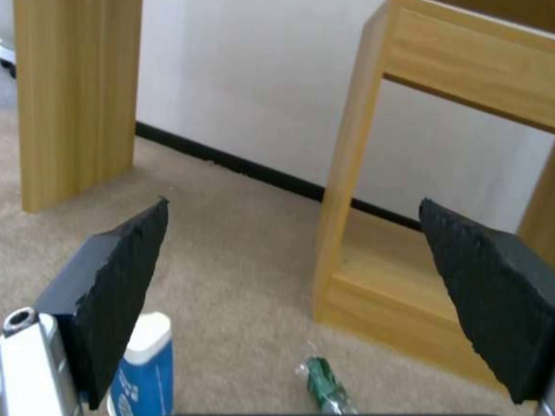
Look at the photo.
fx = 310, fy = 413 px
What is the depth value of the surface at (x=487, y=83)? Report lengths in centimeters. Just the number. 52.0
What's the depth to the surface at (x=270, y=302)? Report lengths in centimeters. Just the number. 68.5
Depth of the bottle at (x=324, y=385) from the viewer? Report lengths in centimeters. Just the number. 46.8
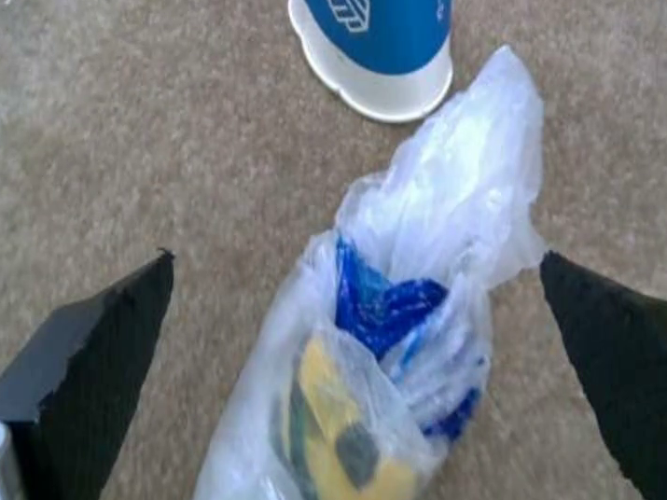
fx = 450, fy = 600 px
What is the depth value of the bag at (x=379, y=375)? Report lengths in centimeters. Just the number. 13.1
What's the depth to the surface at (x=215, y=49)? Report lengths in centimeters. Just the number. 26.3
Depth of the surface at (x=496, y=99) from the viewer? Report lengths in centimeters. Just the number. 15.7
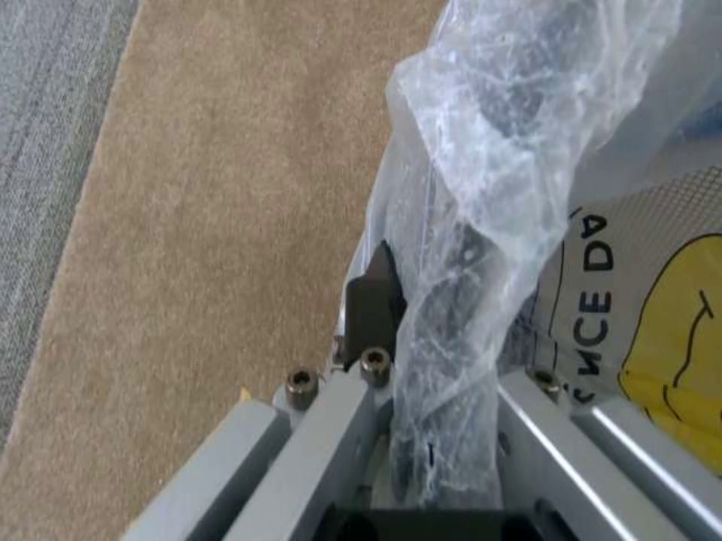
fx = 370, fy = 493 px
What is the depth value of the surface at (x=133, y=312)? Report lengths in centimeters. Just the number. 41.9
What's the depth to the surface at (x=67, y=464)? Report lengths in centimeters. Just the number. 37.2
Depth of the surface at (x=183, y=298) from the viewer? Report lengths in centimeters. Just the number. 42.4
